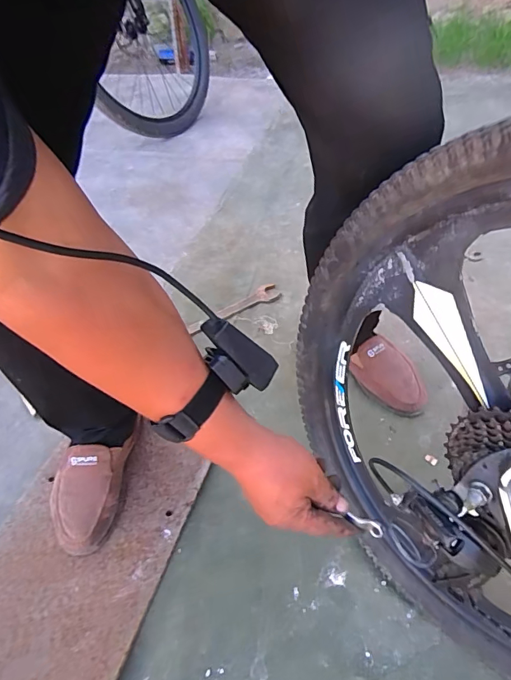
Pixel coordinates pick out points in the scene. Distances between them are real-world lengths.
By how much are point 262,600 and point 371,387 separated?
37.2 centimetres

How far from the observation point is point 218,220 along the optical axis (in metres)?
1.23

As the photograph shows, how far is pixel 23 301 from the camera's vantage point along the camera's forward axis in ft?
0.86

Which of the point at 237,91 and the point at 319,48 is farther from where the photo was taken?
the point at 237,91

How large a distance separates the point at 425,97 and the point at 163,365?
14.56 inches

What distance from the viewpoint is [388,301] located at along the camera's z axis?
445 mm

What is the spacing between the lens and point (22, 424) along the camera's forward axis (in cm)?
77.1

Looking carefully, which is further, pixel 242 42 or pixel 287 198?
pixel 242 42

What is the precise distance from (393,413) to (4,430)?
26.40 inches

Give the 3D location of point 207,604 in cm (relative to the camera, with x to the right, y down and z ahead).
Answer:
(-6.1, 34.4, 54.6)

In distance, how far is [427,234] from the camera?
39.3 cm

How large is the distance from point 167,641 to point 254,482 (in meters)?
0.31

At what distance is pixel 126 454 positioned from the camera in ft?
2.12

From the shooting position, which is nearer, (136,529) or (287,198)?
(136,529)

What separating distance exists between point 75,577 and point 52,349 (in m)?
0.44

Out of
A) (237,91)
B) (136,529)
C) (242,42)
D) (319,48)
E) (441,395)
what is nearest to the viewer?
(319,48)

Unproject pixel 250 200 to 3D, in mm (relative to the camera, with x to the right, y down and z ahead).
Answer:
(-10, -397, 1279)

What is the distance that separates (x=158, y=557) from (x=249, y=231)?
2.724 feet

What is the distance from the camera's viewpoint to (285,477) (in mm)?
361

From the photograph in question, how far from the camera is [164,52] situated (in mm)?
2234

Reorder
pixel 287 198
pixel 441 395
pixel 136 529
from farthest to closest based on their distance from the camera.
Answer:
pixel 287 198 > pixel 441 395 > pixel 136 529

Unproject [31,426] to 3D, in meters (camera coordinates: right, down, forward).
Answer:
(-0.386, 0.153, 0.765)

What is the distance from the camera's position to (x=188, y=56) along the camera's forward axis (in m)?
2.10
